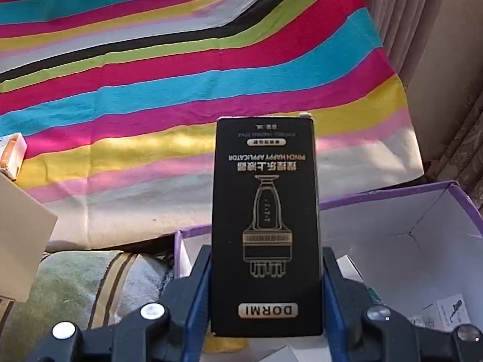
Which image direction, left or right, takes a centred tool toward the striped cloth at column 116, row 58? Left.
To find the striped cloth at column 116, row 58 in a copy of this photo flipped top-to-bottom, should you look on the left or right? Left.
